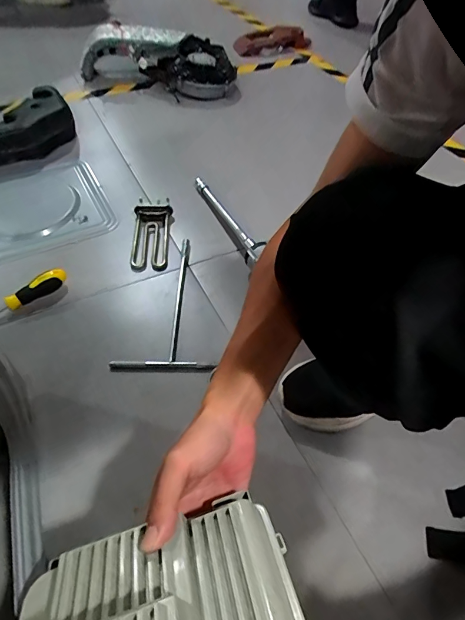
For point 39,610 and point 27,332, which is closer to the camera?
point 39,610

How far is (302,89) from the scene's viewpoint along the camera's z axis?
1304mm

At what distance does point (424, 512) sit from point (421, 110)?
45.8 centimetres

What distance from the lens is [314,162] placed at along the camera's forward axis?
1342mm

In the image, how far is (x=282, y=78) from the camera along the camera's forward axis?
1.288m

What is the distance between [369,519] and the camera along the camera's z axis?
497mm

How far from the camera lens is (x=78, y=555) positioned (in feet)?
0.931

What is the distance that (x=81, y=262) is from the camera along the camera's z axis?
740 millimetres

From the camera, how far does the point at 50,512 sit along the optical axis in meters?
0.507

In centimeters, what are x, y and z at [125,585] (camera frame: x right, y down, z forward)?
(-6.8, 17.5, 25.8)

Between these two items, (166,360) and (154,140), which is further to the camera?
(154,140)

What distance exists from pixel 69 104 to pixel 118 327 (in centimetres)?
72.2

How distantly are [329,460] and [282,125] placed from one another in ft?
3.556

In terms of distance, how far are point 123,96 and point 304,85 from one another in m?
0.579

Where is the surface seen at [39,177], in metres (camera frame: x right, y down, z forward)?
(-0.435, -0.298, 0.917)

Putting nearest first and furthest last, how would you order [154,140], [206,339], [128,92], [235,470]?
[235,470] < [206,339] < [154,140] < [128,92]

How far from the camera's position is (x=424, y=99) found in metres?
0.268

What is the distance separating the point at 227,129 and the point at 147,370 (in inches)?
32.92

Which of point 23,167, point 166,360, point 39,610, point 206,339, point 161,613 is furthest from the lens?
point 23,167

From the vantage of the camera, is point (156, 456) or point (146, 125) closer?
point (156, 456)

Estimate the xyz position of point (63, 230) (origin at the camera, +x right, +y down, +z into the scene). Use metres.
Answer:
(-0.331, -0.155, 0.795)

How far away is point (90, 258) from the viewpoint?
748mm

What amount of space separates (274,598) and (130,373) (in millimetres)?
403
